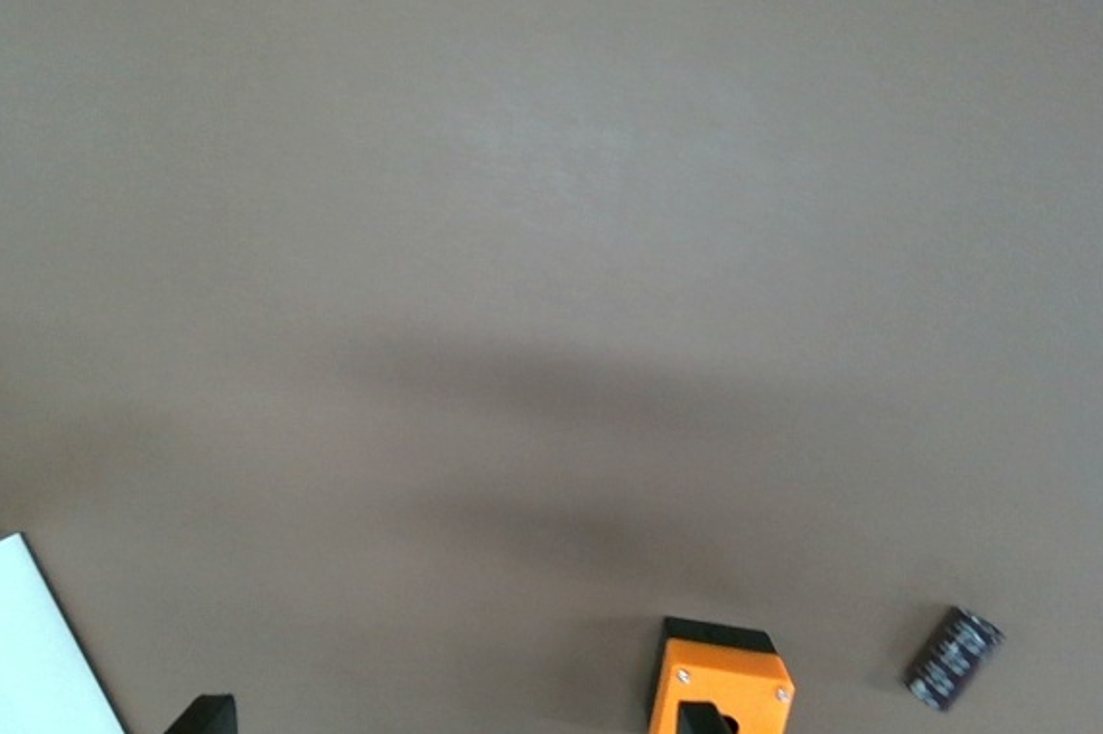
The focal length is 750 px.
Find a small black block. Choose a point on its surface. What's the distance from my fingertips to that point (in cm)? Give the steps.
Where the fingertips would meet: pixel (463, 719), depth: about 16.4 cm
Small black block: pixel (953, 657), depth: about 46.4 cm
Ahead = object depth - fingertip depth = 46.4 - 16.4 = 30.0 cm
Right of the fingertips: about 28.7 cm
Down from the fingertips: about 7.2 cm
Total distance = sqrt(ahead^2 + right^2 + down^2) = sqrt(30.0^2 + 28.7^2 + 7.2^2) = 42.1 cm
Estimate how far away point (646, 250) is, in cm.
44.3
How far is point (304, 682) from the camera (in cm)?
54.1
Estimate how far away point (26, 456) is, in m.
0.517
